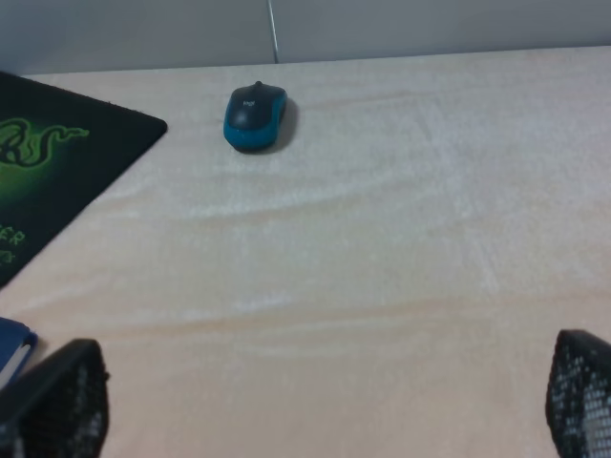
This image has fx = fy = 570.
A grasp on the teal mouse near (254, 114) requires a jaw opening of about 2.1 inches.
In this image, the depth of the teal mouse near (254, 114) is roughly 21.5 inches.
